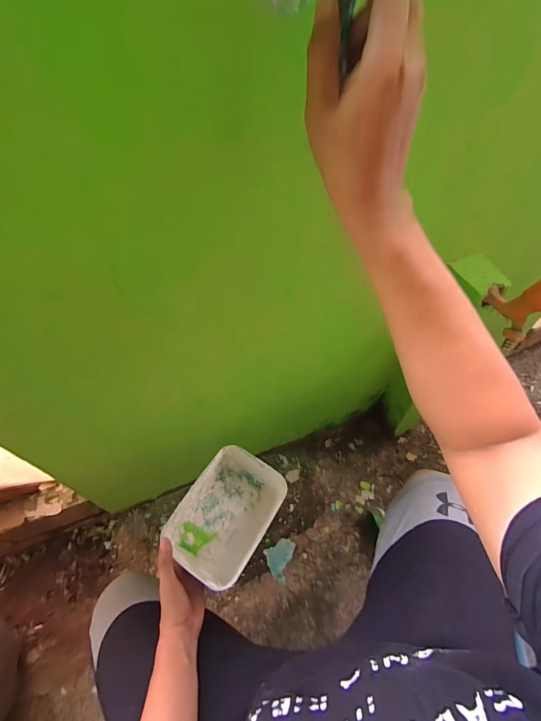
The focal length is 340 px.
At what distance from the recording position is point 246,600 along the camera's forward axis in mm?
790

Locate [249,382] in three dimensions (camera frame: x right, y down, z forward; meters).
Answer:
(-0.039, 0.041, 0.635)

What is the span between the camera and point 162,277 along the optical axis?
39.9cm

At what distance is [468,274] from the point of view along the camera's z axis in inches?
23.45

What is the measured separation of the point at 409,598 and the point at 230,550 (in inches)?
11.51

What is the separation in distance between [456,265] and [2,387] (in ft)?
2.377

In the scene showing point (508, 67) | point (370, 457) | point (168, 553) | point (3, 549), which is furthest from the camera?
point (370, 457)

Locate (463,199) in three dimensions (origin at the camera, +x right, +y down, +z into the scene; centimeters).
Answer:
(28.7, -23.9, 50.9)

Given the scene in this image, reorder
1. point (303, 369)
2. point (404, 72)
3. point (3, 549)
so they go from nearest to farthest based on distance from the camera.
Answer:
point (404, 72), point (303, 369), point (3, 549)

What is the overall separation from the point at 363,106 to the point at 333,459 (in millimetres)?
931

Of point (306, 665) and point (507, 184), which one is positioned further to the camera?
point (507, 184)

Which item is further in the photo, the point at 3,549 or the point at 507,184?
the point at 3,549

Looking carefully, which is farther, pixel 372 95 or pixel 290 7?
pixel 290 7

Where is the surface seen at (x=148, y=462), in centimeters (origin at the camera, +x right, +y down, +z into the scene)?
(-27.6, 23.1, 77.8)

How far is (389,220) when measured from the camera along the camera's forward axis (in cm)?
25.7

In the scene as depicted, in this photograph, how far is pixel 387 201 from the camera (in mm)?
251

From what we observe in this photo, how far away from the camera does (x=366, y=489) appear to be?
946mm

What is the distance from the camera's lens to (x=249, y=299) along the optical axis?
45.7cm

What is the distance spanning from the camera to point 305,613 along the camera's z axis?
0.770 m

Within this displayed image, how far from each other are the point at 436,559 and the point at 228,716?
1.172ft

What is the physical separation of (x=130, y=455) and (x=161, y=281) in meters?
0.469

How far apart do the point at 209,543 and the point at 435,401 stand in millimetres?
480

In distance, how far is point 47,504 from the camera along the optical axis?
76.9 centimetres
